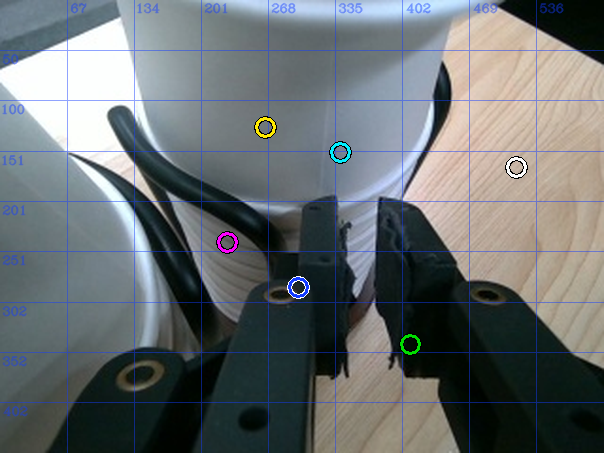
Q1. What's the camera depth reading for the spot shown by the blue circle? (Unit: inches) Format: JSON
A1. {"estimate_in": 3.0}

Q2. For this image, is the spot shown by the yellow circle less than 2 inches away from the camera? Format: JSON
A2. {"estimate": false}

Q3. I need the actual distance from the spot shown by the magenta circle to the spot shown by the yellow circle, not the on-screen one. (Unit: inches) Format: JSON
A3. {"estimate_in": 1.4}

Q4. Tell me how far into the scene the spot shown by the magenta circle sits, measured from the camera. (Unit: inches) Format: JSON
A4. {"estimate_in": 4.4}

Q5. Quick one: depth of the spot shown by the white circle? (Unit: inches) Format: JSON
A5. {"estimate_in": 11.1}

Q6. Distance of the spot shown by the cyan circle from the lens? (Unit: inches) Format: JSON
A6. {"estimate_in": 3.9}

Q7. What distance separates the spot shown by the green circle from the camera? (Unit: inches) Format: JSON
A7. {"estimate_in": 3.2}

